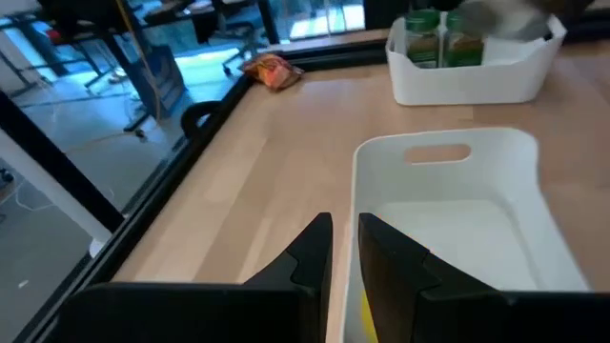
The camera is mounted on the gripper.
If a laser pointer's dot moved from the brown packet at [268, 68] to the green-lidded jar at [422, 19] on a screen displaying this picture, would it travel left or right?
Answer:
Right
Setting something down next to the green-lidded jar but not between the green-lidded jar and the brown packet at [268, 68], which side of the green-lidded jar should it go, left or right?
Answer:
Right
